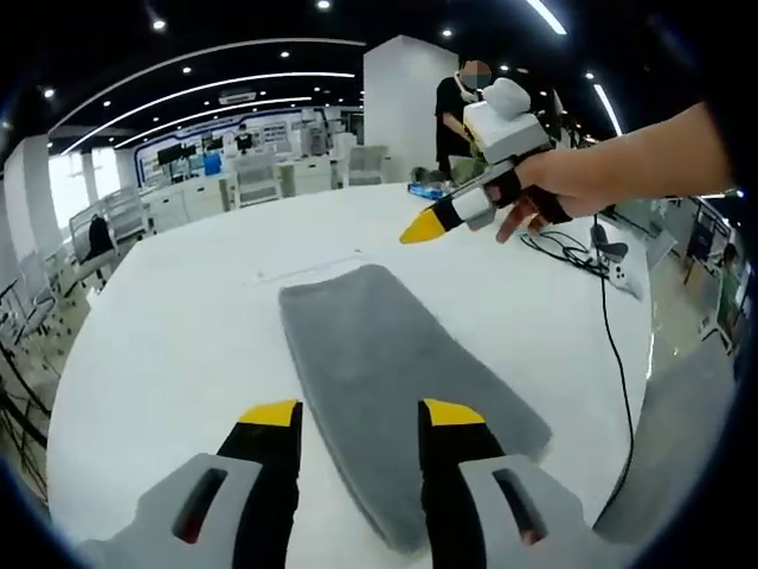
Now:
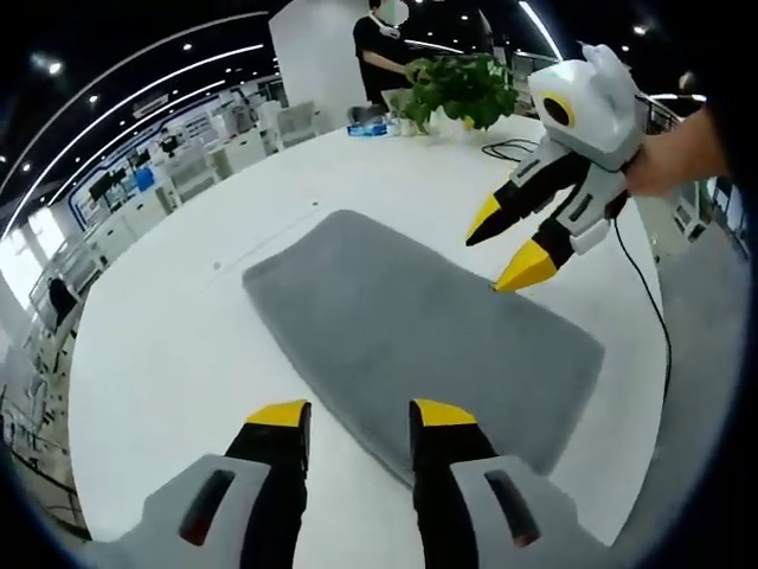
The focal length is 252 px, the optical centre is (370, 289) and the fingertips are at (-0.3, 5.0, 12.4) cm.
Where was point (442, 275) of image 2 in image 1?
[440, 344]
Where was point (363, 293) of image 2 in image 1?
[372, 340]
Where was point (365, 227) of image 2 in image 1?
[392, 286]
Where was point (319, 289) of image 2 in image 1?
[340, 327]
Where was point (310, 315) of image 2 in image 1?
[325, 344]
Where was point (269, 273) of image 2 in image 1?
[302, 297]
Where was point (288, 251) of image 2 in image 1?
[322, 285]
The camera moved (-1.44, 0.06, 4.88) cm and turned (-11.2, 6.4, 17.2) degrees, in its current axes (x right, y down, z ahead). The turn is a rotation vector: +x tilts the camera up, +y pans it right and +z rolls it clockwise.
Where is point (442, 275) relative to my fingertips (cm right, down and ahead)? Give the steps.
In image 1: (440, 344)
Lens distortion: too large to triangulate
Estimated depth ≈ 24.7 cm
Right of the camera = (x - centre x) × depth / focal length = (442 - 370) × 24.7 / 252 = 7.1 cm
Down from the camera = (y - centre y) × depth / focal length = (275 - 289) × 24.7 / 252 = -1.4 cm
Offset = (right, down, depth) - fingertips = (7.1, -1.4, 24.7) - (-0.3, 5.0, 12.4) = (7.4, -6.4, 12.3) cm
If I closed now, would that point be between the fingertips? no
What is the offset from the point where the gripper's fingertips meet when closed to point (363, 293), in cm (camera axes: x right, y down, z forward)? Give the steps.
In image 1: (372, 340)
Lens distortion: too large to triangulate
Estimated depth ≈ 24.9 cm
Right of the camera = (x - centre x) × depth / focal length = (363 - 370) × 24.9 / 252 = -0.7 cm
Down from the camera = (y - centre y) × depth / focal length = (293 - 289) × 24.9 / 252 = 0.4 cm
Offset = (right, down, depth) - fingertips = (-0.7, 0.4, 24.9) - (-0.3, 5.0, 12.4) = (-0.4, -4.6, 12.5) cm
If I closed now, would that point be between the fingertips? no
